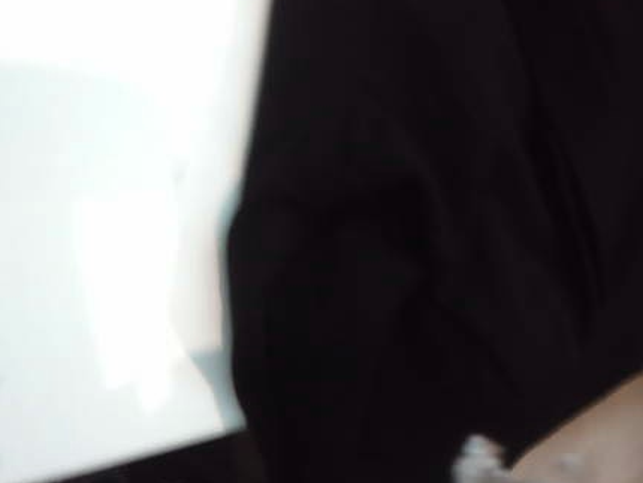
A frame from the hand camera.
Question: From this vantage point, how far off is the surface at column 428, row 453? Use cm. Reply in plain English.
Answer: Maybe 20.8 centimeters.

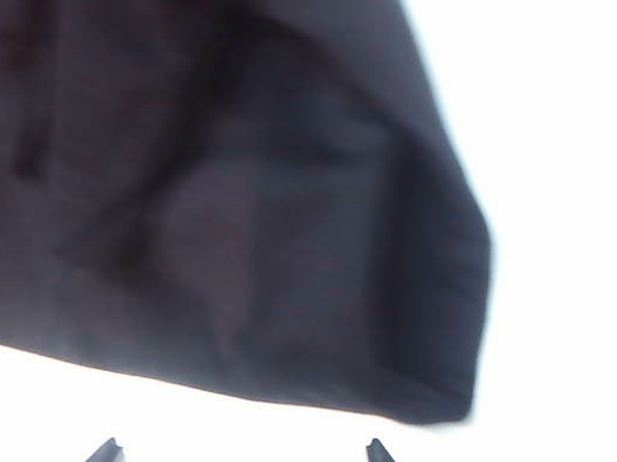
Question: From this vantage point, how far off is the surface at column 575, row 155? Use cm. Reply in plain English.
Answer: Maybe 11.7 centimeters.

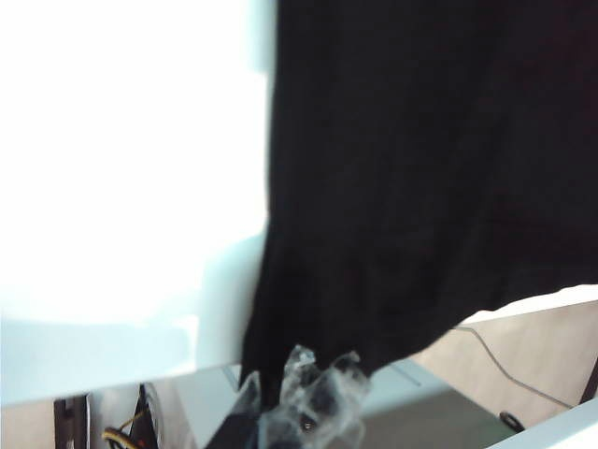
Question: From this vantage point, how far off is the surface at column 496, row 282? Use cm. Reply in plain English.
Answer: Maybe 18.1 centimeters.

